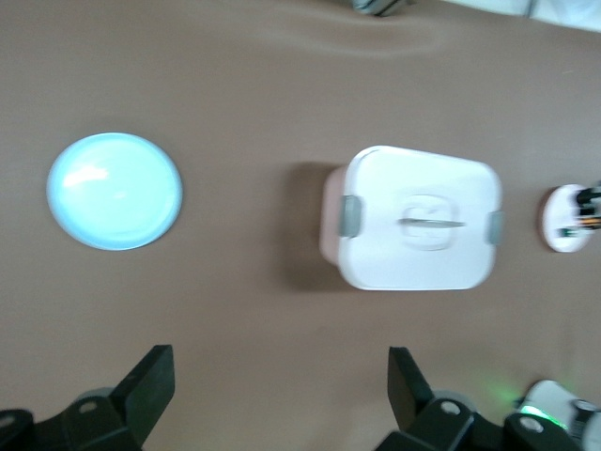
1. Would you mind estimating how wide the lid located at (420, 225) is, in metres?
It measures about 0.238 metres.
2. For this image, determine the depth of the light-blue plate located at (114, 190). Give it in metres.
About 0.585 metres from the camera.
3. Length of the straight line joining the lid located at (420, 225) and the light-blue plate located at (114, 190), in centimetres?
Estimated: 51.2 centimetres.
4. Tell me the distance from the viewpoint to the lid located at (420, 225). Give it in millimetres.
627 millimetres, roughly.
